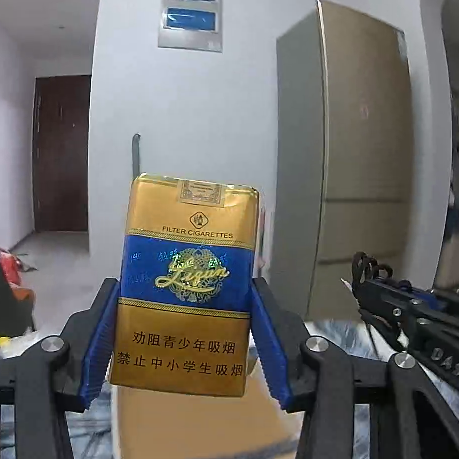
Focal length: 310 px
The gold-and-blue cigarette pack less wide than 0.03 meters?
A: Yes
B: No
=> B
